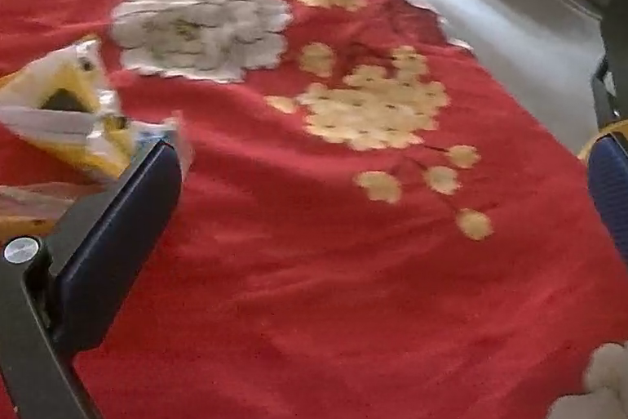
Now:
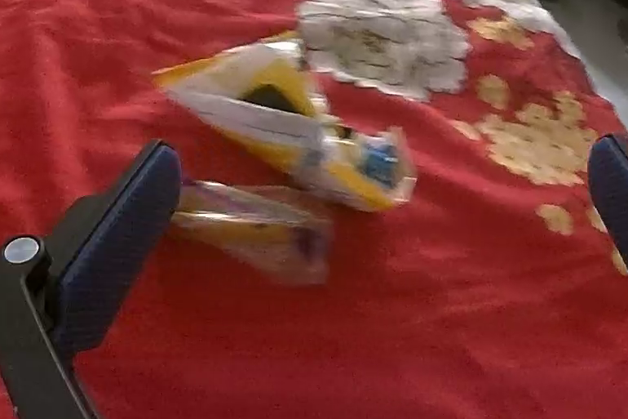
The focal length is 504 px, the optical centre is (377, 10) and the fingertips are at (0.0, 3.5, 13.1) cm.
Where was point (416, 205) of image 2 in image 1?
[211, 188]
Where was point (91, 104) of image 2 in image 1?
out of view
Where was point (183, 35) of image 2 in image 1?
[7, 57]
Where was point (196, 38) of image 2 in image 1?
[17, 58]
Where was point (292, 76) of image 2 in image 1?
[78, 76]
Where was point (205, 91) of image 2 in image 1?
[8, 105]
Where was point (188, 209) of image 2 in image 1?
out of view
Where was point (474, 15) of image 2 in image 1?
out of view
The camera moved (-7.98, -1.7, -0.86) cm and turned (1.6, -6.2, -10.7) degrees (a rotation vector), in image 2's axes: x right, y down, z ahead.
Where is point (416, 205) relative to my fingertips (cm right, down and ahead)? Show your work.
Same point in image 1: (211, 188)
Lens distortion: too large to triangulate
Depth by eye ≈ 21.3 cm
Right of the camera ≈ 1.7 cm
Down from the camera ≈ 8.7 cm
Offset = (right, down, depth) - fingertips = (1.7, 8.7, 21.3) - (0.0, 3.5, 13.1) = (1.7, 5.2, 8.2) cm
Between the fingers? no
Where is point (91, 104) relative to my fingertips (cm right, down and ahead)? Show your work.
Same point in image 1: out of view, so can't triangulate
Depth by eye ≈ 19.5 cm
Right of the camera ≈ -12.7 cm
Down from the camera ≈ 4.2 cm
Offset = (right, down, depth) - fingertips = (-12.7, 4.2, 19.5) - (0.0, 3.5, 13.1) = (-12.7, 0.7, 6.4) cm
Between the fingers? no
